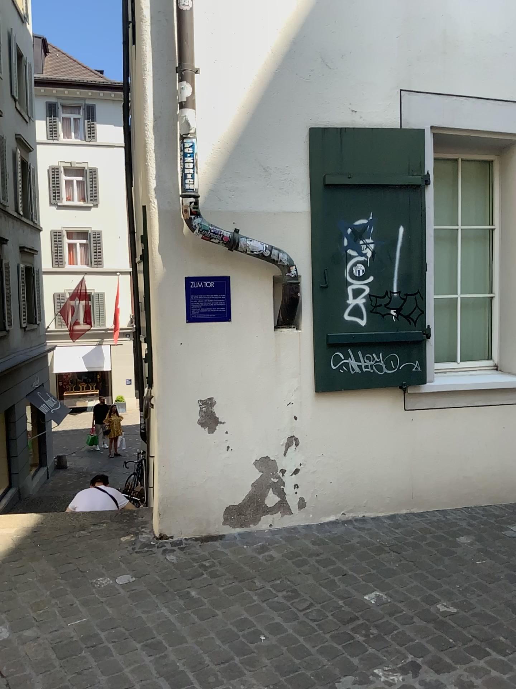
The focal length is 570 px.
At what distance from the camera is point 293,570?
10.3 ft

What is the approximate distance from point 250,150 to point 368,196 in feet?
2.65

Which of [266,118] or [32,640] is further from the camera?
[266,118]

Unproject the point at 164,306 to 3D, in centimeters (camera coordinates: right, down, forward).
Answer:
(-57, -21, 344)

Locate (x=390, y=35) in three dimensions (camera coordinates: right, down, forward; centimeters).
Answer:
(84, -196, 367)

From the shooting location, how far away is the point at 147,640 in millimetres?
2441

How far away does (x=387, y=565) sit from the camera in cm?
317

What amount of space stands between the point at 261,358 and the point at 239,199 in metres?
0.99

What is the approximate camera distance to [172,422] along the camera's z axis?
3506mm

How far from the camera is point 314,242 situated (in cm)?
363

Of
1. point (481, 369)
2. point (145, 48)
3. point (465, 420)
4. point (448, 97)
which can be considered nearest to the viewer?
point (145, 48)

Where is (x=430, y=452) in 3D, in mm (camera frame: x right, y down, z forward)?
(1183, 758, 3971)

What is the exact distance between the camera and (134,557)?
3295mm

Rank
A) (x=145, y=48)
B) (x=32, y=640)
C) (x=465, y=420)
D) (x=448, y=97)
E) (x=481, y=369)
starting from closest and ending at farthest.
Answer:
(x=32, y=640)
(x=145, y=48)
(x=448, y=97)
(x=465, y=420)
(x=481, y=369)

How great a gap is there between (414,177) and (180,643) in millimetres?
2985

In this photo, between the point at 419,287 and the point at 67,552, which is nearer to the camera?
the point at 67,552

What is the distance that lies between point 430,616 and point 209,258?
7.38 ft

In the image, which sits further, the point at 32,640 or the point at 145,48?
the point at 145,48

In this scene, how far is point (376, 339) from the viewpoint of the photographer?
3.74 metres

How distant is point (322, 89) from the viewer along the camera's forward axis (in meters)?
3.60

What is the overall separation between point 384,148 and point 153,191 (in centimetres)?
149

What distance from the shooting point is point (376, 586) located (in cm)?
295

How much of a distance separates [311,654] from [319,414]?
160cm
